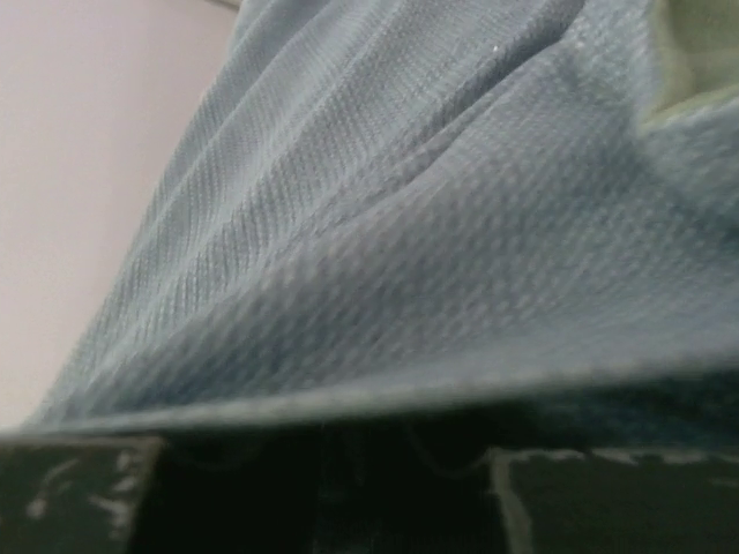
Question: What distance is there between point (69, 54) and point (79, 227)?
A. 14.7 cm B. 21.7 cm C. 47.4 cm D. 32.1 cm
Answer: B.

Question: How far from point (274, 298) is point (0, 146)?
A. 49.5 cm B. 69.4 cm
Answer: B.

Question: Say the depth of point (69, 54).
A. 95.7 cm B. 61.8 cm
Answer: B.

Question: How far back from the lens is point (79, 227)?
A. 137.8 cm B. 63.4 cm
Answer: B.

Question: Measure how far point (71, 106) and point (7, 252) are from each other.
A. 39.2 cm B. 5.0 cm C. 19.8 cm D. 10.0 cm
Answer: C.

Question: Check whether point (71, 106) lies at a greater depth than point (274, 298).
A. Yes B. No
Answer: A.

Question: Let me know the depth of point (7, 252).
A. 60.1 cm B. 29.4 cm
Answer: A.

